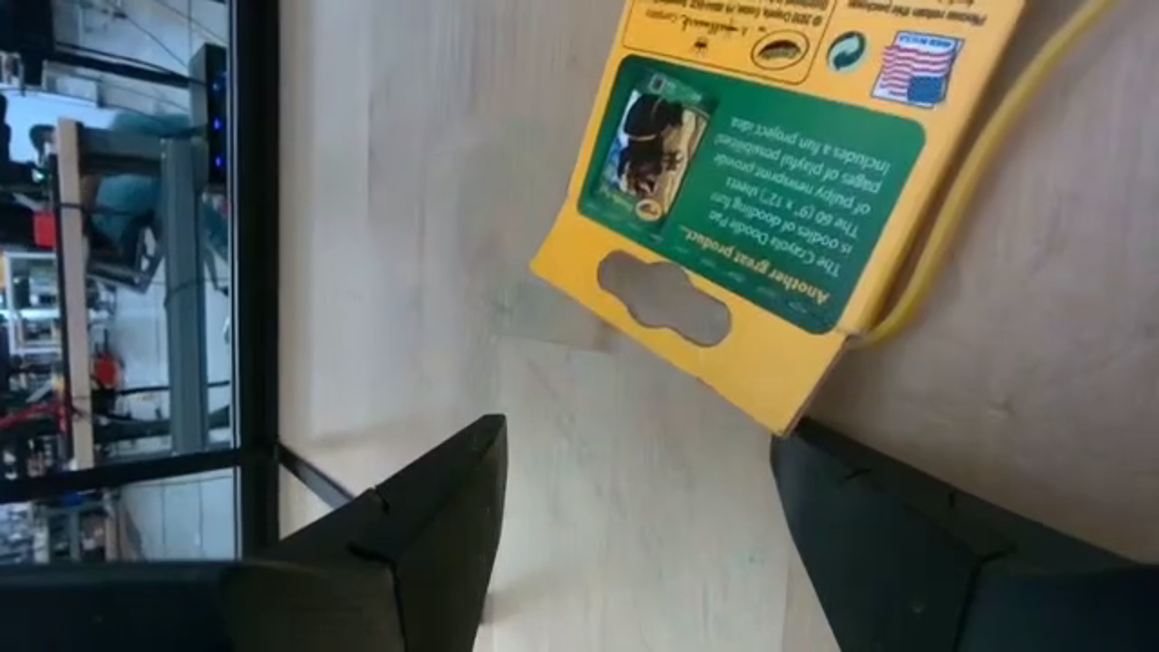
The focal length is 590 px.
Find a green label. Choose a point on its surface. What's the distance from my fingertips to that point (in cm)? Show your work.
Where the fingertips would meet: at (638, 434), depth ≈ 11.0 cm
Green label: at (781, 182), depth ≈ 9.2 cm
Forward = object depth - fingertip depth = 9.2 - 11.0 = -1.8 cm
Right of the fingertips ≈ 2.1 cm
Down from the fingertips ≈ -4.3 cm
Total distance = √(forward² + right² + down²) = √((-1.8)² + 2.1² + (-4.3)²) = 5.1 cm
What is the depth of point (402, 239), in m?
0.214
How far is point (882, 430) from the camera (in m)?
0.097
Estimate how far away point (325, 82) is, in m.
0.260
